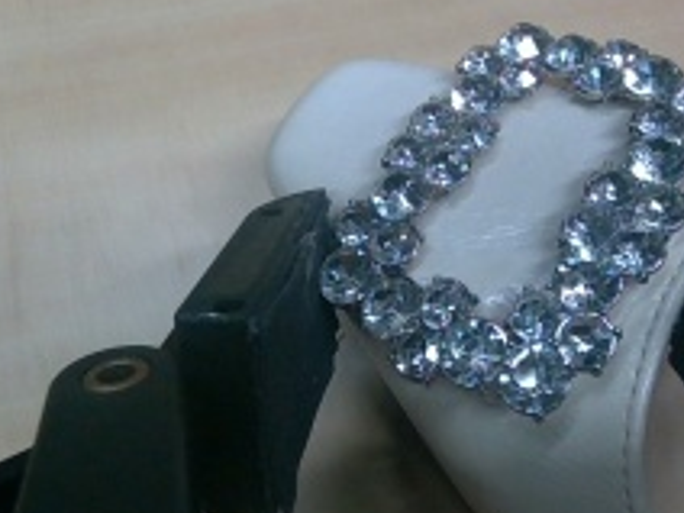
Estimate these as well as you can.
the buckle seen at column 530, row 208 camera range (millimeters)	87
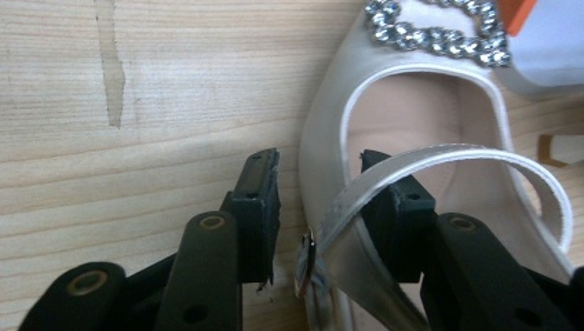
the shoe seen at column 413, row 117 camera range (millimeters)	155
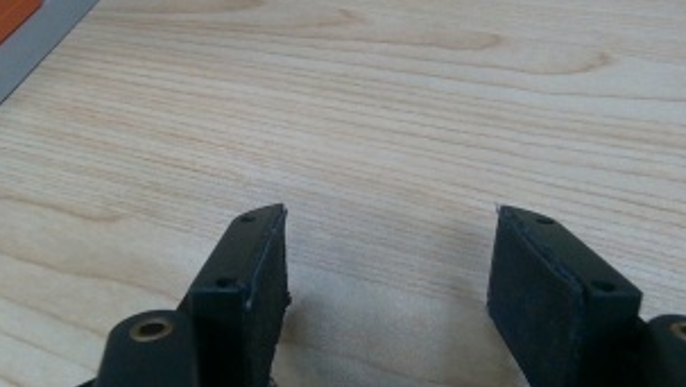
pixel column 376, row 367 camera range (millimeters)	103
